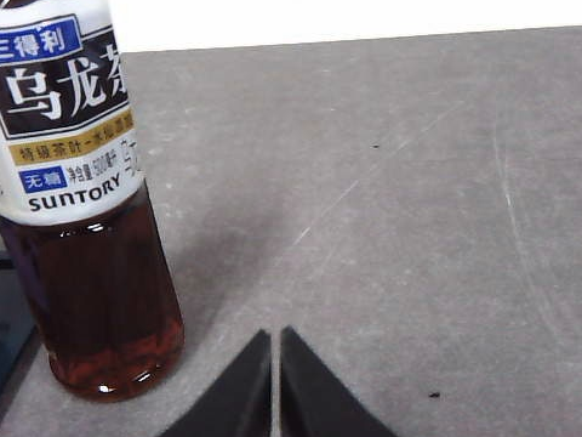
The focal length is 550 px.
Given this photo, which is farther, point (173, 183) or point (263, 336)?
point (173, 183)

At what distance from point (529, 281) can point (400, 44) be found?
1.421 feet

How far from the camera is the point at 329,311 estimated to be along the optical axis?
29.4 centimetres

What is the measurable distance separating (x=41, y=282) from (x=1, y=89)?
0.255 ft

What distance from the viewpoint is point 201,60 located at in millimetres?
653

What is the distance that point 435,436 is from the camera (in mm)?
230

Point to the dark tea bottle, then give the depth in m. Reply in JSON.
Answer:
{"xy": [70, 169], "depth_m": 0.181}

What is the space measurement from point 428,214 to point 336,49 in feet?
1.19

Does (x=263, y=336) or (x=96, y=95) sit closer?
(x=263, y=336)

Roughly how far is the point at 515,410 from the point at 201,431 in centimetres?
20.0

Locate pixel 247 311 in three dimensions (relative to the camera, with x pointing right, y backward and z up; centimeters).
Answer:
(-2.3, -29.6, -5.0)

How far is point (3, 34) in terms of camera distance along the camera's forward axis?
15.7 centimetres

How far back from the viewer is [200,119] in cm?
51.0

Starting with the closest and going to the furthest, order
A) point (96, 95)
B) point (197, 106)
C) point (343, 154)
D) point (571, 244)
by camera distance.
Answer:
point (96, 95) < point (571, 244) < point (343, 154) < point (197, 106)

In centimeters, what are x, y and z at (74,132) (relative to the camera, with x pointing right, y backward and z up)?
(-7.1, -17.7, 2.8)

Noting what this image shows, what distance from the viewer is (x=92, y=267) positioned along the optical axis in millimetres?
207

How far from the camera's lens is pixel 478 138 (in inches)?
17.71

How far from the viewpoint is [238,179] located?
415 mm
